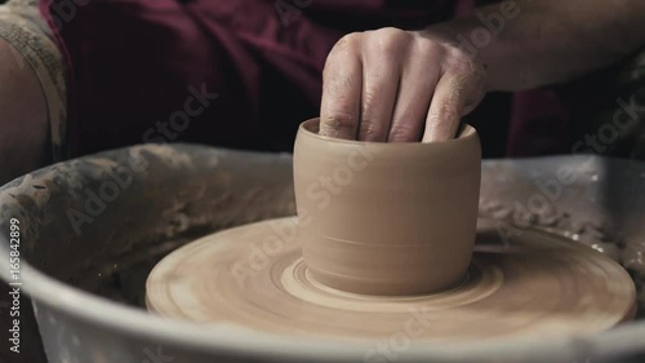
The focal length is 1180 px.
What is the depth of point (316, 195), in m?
0.656
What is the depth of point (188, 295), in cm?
67.5
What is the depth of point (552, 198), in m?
0.858
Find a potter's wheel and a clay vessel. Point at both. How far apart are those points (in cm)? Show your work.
Potter's wheel: pixel (461, 311), depth ≈ 64.7 cm
Clay vessel: pixel (386, 211), depth ≈ 64.2 cm
Offset across the image ≈ 6.9 cm
Depth offset = 64.7 − 64.2 = 0.5 cm
Straight-line distance = √(offset across the image² + depth offset²) = √(6.9² + 0.5²) = 6.9 cm
